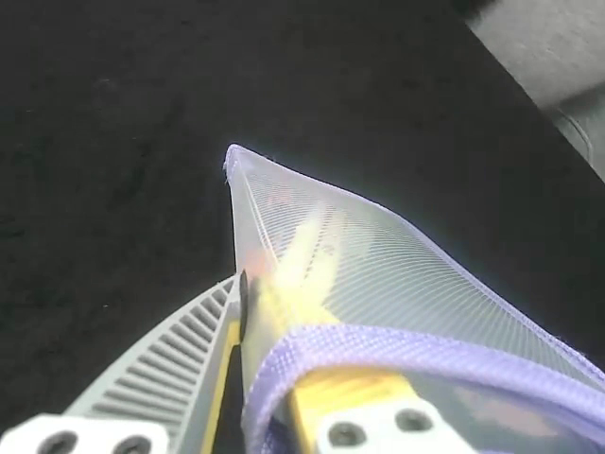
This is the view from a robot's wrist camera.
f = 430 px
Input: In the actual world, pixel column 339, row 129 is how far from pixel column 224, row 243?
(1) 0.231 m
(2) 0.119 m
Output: 2
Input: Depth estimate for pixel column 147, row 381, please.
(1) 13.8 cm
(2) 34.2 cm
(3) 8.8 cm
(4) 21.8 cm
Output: 3
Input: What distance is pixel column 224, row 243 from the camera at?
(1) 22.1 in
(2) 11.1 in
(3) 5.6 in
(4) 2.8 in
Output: 2
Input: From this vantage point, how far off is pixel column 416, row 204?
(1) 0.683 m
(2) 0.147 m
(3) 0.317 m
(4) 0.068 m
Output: 3
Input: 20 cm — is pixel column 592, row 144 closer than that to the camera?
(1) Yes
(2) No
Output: 2
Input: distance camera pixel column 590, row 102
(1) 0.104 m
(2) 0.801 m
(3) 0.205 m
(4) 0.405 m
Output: 4
